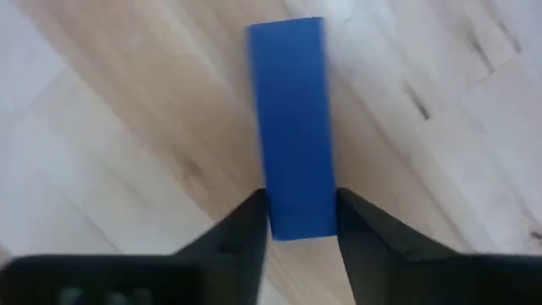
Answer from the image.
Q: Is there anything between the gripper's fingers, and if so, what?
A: One end of a blue rectangular block
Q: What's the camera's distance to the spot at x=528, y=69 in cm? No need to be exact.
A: approx. 9 cm
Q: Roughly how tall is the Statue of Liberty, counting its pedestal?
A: It stands about 93 metres tall from the ground to the tip of the torch.
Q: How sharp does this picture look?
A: Rather blurry and soft
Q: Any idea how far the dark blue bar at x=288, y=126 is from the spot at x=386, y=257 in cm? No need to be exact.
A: approx. 5 cm
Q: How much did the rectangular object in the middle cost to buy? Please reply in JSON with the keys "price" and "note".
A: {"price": null, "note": "The photo doesn't show what it cost."}
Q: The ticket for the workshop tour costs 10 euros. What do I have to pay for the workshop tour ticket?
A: 10 euros
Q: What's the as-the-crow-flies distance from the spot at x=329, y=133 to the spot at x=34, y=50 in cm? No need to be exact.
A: approx. 11 cm
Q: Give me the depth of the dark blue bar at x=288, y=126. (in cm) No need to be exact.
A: approx. 9 cm
